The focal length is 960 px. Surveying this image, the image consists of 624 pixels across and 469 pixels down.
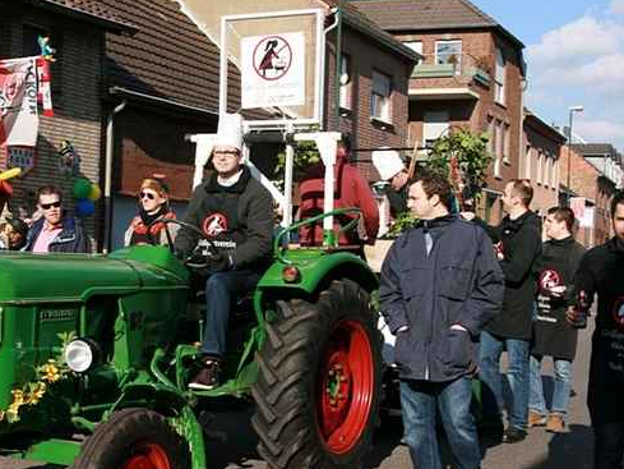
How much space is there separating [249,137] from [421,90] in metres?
26.7

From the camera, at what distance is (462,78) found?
3273 centimetres

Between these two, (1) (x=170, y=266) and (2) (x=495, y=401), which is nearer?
(1) (x=170, y=266)

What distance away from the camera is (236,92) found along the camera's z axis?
2051 cm

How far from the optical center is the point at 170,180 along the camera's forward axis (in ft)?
57.3

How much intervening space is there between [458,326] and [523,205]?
2902 millimetres

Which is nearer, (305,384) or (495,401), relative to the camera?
(305,384)

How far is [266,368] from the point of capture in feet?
18.4

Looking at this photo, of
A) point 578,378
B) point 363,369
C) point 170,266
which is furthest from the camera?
point 578,378

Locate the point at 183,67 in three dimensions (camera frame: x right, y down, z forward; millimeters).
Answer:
(-2607, -3382, 19313)

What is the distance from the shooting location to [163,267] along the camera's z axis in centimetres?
538

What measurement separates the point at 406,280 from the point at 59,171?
35.0 feet

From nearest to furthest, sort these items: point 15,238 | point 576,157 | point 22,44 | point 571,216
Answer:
point 571,216 < point 15,238 < point 22,44 < point 576,157

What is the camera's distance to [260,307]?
5.93 m

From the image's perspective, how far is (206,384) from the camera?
5505mm

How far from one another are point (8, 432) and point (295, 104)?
5.18 metres

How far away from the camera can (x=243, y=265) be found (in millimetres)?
5657

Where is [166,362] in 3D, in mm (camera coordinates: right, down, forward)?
(-813, 714, 5357)

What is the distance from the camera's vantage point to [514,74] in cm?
3764

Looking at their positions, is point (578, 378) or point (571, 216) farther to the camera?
point (578, 378)

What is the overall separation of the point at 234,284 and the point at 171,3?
59.8ft

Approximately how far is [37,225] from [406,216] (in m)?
6.40

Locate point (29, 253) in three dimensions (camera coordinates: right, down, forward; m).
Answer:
(-1.45, 0.10, 4.92)
